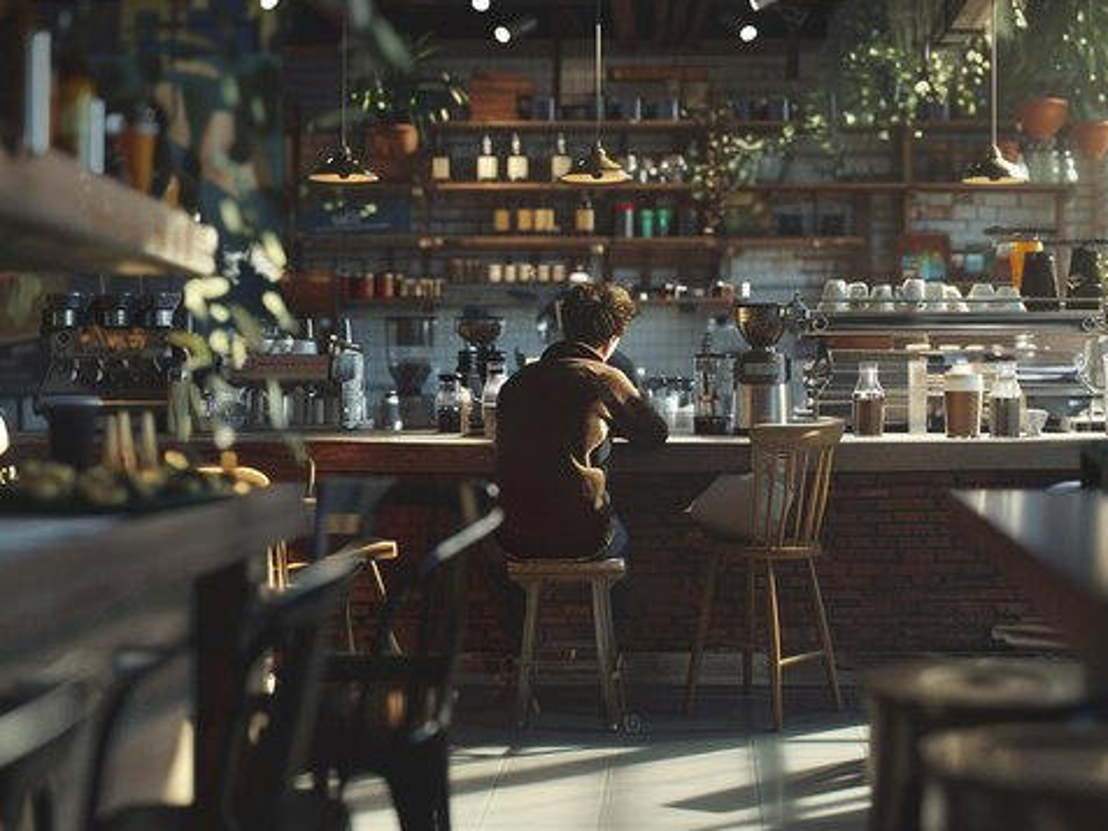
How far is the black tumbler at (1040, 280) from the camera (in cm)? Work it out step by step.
Edge pixels: (1033, 251), (1042, 310)
Actual size ≈ 25.1 cm
Size in the image = √((1042 − 1033)² + (310 − 251)²) = 60 px
Focal length ≈ 1700 px
Depth = focal length × actual size / size in the image = 1700 × 25.1 / 60 = 711.2 cm
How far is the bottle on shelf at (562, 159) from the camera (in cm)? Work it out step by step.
Edge pixels: (562, 133), (560, 181)
Actual size ≈ 31.3 cm
Size in the image = √((562 − 560)² + (181 − 133)²) = 48 px
Depth = focal length × actual size / size in the image = 1700 × 31.3 / 48 = 1108.5 cm
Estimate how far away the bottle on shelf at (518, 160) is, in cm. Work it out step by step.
Edge pixels: (516, 132), (515, 182)
Actual size ≈ 32.2 cm
Size in the image = √((516 − 515)² + (182 − 132)²) = 50 px
Depth = focal length × actual size / size in the image = 1700 × 32.2 / 50 = 1094.8 cm
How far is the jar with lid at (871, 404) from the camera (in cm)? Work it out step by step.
Edge pixels: (868, 362), (868, 436)
Actual size ≈ 27.5 cm
Size in the image = 436 − 362 = 74 px
Depth = focal length × actual size / size in the image = 1700 × 27.5 / 74 = 631.8 cm
